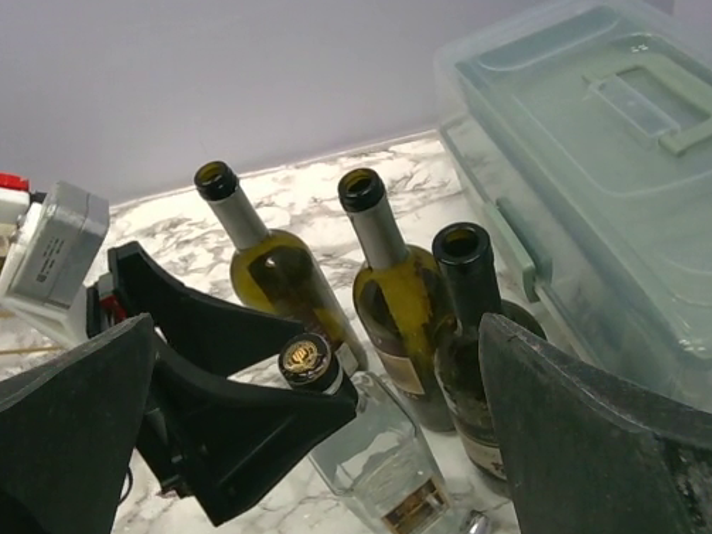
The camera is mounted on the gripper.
**What's the z-distance of the spot at pixel x=643, y=240 from the camera?**
about 13.8 in

**Find the distance between the spot at pixel x=589, y=77 and the spot at pixel x=643, y=240.**
about 7.0 in

**please estimate depth for the spot at pixel x=10, y=336**
about 32.1 in

**Straight-line distance, the spot at pixel x=709, y=434 to the spot at pixel x=10, y=336?**
about 37.1 in

**How much distance separates the camera from the spot at pixel x=709, y=378?**
about 12.1 in

**Next: the spot at pixel x=709, y=434 or the spot at pixel x=500, y=492, which is closer to the camera?**
the spot at pixel x=709, y=434

**Is the spot at pixel x=589, y=77 nearer to the camera than the spot at pixel x=368, y=53, or the other way round?**
the spot at pixel x=589, y=77

**Now find how far the spot at pixel x=709, y=378 is from the spot at pixel x=368, y=53.**
about 23.3 in

